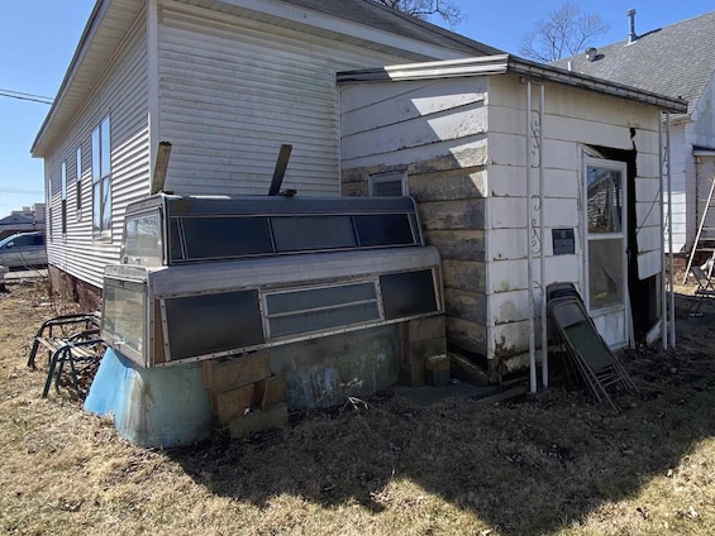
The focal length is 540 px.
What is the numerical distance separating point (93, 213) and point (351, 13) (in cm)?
537

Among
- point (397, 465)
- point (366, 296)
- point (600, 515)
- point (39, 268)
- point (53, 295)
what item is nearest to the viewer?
point (600, 515)

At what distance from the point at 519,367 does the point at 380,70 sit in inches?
138

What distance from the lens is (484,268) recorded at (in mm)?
4778

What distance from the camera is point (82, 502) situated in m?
3.60

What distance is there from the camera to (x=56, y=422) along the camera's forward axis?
4995mm

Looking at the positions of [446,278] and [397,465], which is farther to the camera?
[446,278]

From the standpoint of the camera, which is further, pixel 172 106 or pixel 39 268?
pixel 39 268

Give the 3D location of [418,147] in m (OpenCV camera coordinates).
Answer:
(0.66, -1.27, 5.45)

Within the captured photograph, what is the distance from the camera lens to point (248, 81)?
21.0ft

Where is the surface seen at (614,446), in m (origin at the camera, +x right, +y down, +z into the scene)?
(1.90, 1.30, 3.84)

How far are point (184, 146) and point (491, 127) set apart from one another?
341cm

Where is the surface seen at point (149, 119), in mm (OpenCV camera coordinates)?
(-2197, -1634, 5959)

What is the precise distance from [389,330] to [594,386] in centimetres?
196

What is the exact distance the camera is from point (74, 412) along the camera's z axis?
17.0 feet

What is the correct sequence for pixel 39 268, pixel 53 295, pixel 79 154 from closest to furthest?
pixel 79 154
pixel 53 295
pixel 39 268

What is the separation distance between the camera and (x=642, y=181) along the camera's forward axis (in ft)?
20.1

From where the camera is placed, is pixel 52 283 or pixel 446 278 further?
pixel 52 283

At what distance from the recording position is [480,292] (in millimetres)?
4856

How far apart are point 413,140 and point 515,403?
280cm

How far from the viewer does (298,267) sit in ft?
14.7

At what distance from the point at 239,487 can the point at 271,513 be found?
0.41 metres

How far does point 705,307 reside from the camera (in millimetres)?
8886
